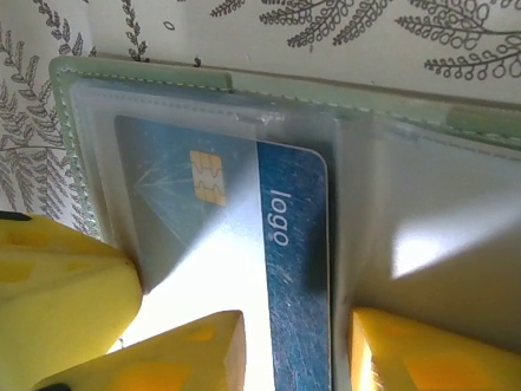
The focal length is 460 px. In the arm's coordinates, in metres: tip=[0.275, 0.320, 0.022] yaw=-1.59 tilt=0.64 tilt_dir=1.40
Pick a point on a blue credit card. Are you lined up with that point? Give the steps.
Blue credit card: at (294, 228)
Going straight down, the gripper lands at: (310, 318)
Error right in the image ≈ -0.003 m
Error up in the image ≈ 0.021 m
Image right, in the arm's axes = (cos(yaw), sin(yaw)) = (cos(-1.59), sin(-1.59)) = (-0.019, -1.000)
Image up, in the arm's axes = (-sin(yaw), cos(yaw)) = (1.000, -0.019)
Move = error right × image right + error up × image up = -0.003 × (-0.019, -1.000) + 0.021 × (1.000, -0.019) = (0.021, 0.003) m
Target = tip + move = (0.275, 0.320) + (0.021, 0.003) = (0.296, 0.323) m
Distance to move = √(0.021² + 0.003²) = 0.021 m
Lined up (within 0.02 m)? 0.021 ≥ 0.02, so no
